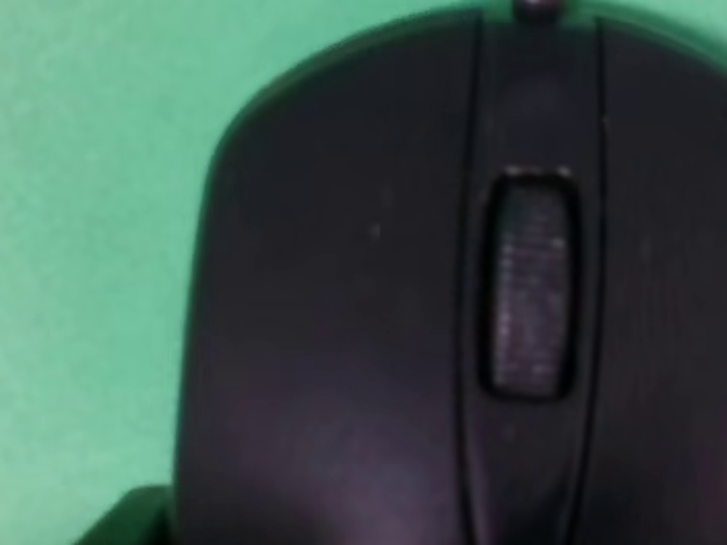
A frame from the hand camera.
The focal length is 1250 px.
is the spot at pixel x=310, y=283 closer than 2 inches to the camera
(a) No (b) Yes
a
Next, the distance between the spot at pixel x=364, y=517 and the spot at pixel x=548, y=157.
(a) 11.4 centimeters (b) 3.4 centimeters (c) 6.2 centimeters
b
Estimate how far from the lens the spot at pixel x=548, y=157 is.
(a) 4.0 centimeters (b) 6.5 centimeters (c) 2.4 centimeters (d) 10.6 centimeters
d
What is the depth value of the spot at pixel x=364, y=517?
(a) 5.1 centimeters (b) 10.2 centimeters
b
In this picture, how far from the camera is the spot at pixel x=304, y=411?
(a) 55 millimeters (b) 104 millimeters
b
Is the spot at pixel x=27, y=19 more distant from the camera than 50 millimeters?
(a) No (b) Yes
b
